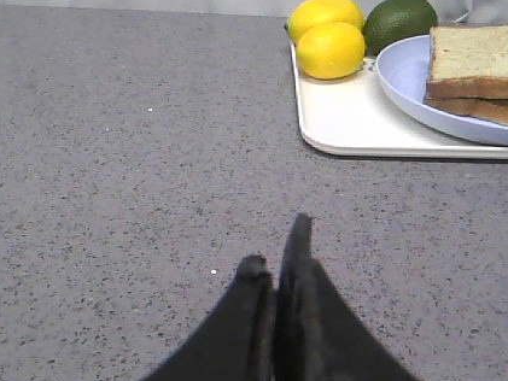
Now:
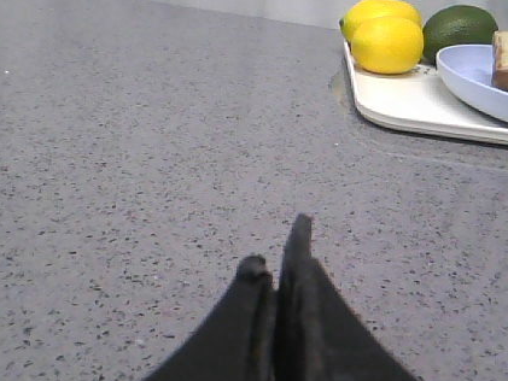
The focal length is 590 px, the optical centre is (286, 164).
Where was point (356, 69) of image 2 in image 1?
[302, 77]
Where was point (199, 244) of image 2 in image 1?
[161, 332]
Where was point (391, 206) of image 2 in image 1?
[331, 256]
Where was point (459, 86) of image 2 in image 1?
[396, 99]
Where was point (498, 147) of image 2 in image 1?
[432, 160]
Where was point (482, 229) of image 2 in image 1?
[409, 270]
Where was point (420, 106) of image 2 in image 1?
[362, 120]
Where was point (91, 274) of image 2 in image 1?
out of view
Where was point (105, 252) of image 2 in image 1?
[81, 356]
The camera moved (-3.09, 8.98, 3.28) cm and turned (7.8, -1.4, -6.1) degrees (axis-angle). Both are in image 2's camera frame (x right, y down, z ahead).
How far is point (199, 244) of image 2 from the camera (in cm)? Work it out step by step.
Same point in image 1: (161, 332)
Lens distortion: small
With the camera's turn undone = (161, 332) rotated by (-7.8, 1.4, 6.1) degrees = (148, 407)
Disparity in y = 407 − 244 = 163 px
Pixels from centre = 407 − 164 = 243 px
Depth = (focal length × move down − pixels from centre × move ahead) ÷ disparity = (590 × 8.98 − 243 × 3.28) ÷ 163 = (5298.2 − 797.04) ÷ 163 = 4501.16 ÷ 163 = 27.6 cm
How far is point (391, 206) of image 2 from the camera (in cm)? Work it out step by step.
Same point in image 1: (331, 256)
Lens distortion: small
With the camera's turn undone = (331, 256) rotated by (-7.8, 1.4, 6.1) degrees = (332, 346)
Disparity in y = 346 − 206 = 140 px
Pixels from centre = 346 − 164 = 182 px
Depth = (focal length × move down − pixels from centre × move ahead) ÷ disparity = (590 × 8.98 − 182 × 3.28) ÷ 140 = (5298.2 − 596.96) ÷ 140 = 4701.24 ÷ 140 = 33.6 cm
